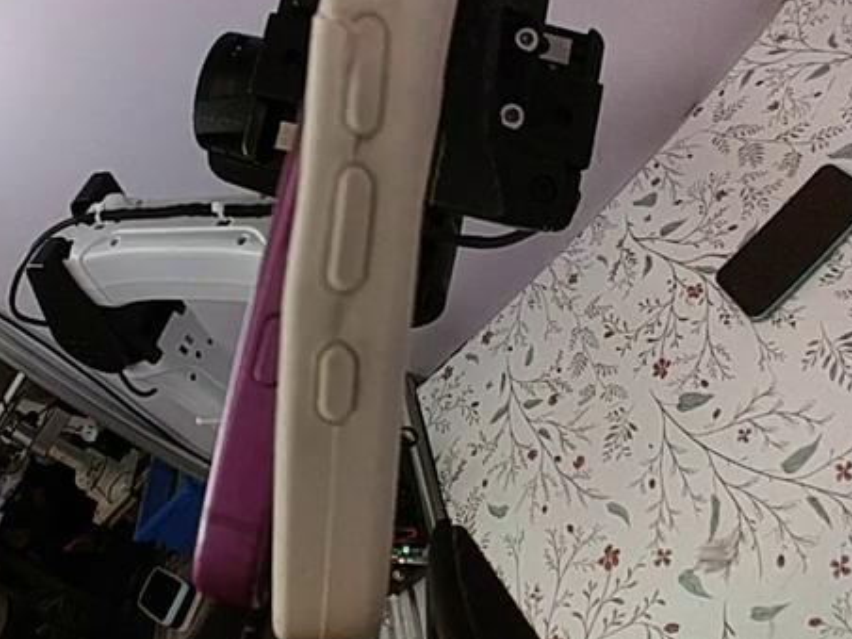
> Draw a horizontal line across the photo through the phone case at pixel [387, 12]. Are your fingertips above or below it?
below
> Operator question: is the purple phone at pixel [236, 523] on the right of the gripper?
no
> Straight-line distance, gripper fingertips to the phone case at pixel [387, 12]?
3.2 inches
